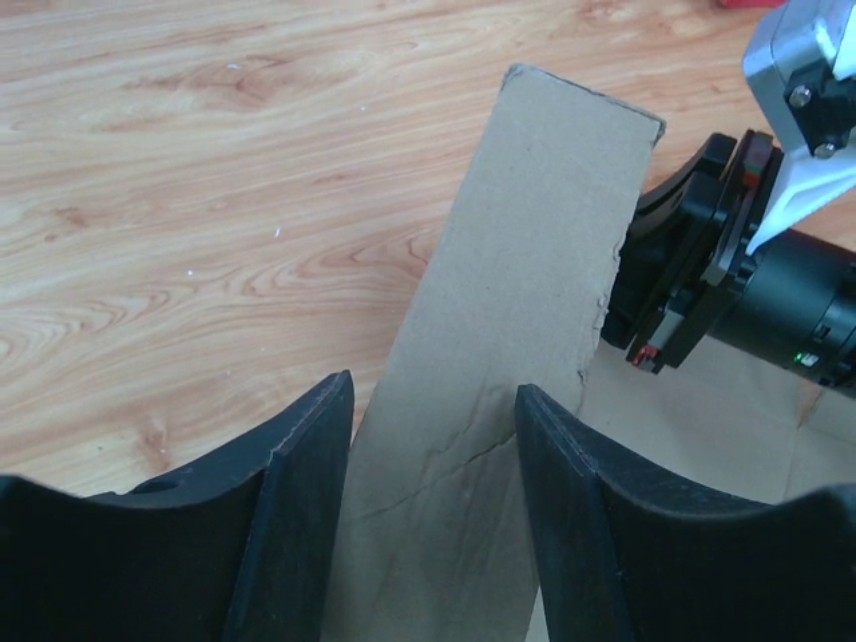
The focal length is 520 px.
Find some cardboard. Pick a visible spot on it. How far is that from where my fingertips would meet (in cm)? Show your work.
Where the fingertips would meet: at (433, 391), depth ≈ 14.9 cm
Cardboard: at (432, 561), depth ≈ 13.8 cm
Ahead = object depth − fingertip depth = 13.8 − 14.9 = -1.1 cm
Right of the fingertips ≈ 0.0 cm
Down from the fingertips ≈ 4.4 cm
Straight-line distance = √(ahead² + right² + down²) = √((-1.1)² + 0.0² + 4.4²) = 4.5 cm
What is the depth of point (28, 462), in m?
0.31
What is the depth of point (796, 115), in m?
0.16
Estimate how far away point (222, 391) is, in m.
0.33
